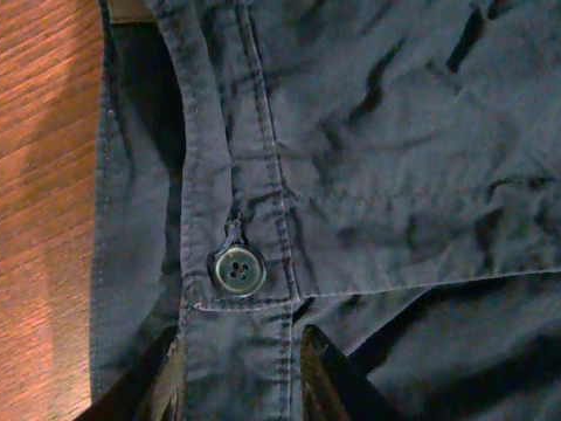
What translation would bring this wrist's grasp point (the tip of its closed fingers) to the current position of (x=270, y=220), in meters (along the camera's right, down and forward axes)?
(0.006, -0.031, 0.031)

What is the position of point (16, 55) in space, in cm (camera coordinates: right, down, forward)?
(-8.4, -4.9, 11.3)

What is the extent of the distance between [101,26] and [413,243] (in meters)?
0.13

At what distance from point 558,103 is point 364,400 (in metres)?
0.15

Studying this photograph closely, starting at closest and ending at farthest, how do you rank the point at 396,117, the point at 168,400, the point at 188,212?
the point at 168,400 → the point at 188,212 → the point at 396,117

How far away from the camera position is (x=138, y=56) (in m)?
0.12

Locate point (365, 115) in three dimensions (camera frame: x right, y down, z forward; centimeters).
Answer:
(2.9, -3.3, 13.4)

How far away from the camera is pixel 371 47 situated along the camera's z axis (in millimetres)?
132

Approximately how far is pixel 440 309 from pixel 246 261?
0.292 feet

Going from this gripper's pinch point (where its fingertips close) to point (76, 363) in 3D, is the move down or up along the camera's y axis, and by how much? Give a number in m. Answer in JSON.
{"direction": "down", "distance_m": 0.026}

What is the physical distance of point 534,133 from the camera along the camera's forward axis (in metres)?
0.15

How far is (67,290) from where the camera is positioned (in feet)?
0.44

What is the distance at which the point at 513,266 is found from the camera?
157 millimetres

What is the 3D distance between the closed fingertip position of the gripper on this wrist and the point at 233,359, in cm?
3.8

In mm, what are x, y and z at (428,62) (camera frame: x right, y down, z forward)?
(52, -53, 139)

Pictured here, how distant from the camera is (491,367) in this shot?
169 millimetres

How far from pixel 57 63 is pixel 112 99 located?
0.068ft

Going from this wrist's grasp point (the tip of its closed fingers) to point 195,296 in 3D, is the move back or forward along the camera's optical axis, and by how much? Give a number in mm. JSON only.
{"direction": "forward", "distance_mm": 26}

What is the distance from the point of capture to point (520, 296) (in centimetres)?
16.8

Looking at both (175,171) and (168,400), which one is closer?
(168,400)

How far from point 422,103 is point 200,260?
95 millimetres

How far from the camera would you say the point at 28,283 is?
12.9cm

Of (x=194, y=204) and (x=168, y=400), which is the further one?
(x=194, y=204)

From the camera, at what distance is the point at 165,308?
12.8 cm

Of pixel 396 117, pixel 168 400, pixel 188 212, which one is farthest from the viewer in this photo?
pixel 396 117

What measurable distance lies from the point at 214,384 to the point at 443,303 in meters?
0.10

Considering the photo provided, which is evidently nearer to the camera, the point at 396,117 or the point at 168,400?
the point at 168,400
